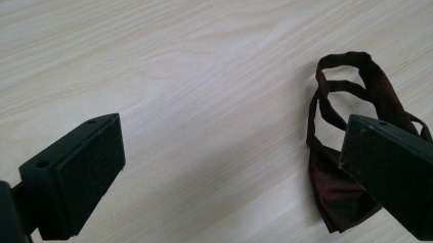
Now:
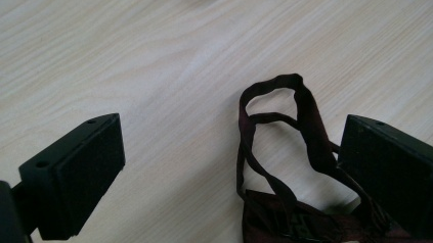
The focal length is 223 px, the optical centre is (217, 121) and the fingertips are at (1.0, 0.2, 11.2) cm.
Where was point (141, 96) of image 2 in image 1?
[225, 56]
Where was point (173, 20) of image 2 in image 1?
out of view
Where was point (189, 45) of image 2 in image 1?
[269, 20]
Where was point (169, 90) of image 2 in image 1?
[249, 54]
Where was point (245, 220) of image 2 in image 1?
[312, 166]
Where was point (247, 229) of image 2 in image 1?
[314, 173]
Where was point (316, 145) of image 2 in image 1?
[386, 106]
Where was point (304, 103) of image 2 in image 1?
[371, 76]
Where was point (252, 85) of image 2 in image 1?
[327, 55]
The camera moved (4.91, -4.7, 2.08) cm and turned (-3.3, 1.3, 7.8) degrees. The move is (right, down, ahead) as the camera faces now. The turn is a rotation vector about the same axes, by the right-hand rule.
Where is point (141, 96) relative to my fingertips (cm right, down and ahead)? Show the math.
Same point in image 1: (225, 56)
Lens distortion: small
Corrected for the turn = (225, 56) rotated by (3.3, -1.3, -7.8) degrees = (210, 42)
Disparity in x = 210 - 141 = 69 px
Pixels from centre = 210 - 217 = -7 px
Depth = (focal length × move right - pixels from centre × move ahead) / disparity = (223 × 4.91 - (-7) × 2.08) / 69 = (1094.93 - (-14.56)) / 69 = 1109.49 / 69 = 16.1 cm
Right of the camera = (x - centre x) × depth / focal length = (141 - 217) × 16.1 / 223 = -5.5 cm
Down from the camera = (y - centre y) × depth / focal length = (96 - 121) × 16.1 / 223 = -1.8 cm
From the fingertips = (right, down, depth) - fingertips = (-5.5, -1.8, 16.1) - (1.0, 0.2, 11.2) = (-6.5, -2.0, 4.9) cm
Between the fingers? no
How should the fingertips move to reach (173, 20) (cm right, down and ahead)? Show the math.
Same point in image 1: out of view, so can't triangulate
Estimated depth ≈ 17.5 cm
Right of the camera = (x - centre x) × depth / focal length = (173 - 217) × 17.5 / 223 = -3.5 cm
Down from the camera = (y - centre y) × depth / focal length = (20 - 121) × 17.5 / 223 = -7.9 cm
From the fingertips = (right, down, depth) - fingertips = (-3.5, -7.9, 17.5) - (1.0, 0.2, 11.2) = (-4.5, -8.1, 6.3) cm
Between the fingers? no
